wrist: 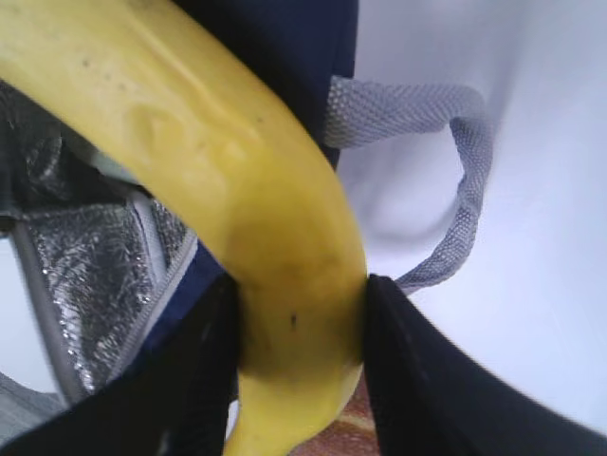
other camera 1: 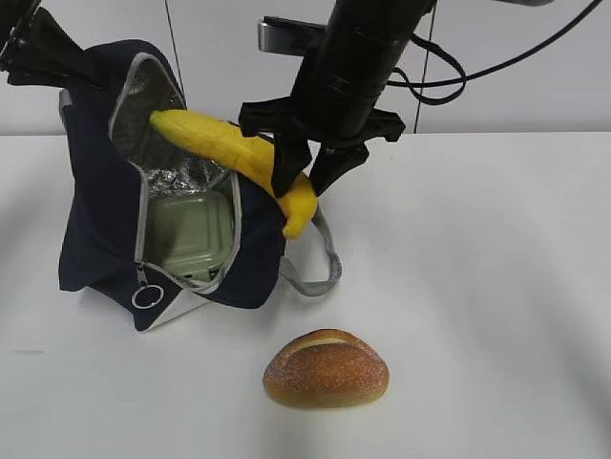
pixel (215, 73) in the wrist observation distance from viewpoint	3.7 inches.
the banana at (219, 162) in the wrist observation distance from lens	3.7 inches.
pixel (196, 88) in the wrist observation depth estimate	3.6 inches.
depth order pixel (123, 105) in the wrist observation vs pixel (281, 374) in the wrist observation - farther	Pixel (281, 374) in the wrist observation.
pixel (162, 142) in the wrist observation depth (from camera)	3.7 inches.
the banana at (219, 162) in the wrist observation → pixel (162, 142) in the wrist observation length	0.5 inches.
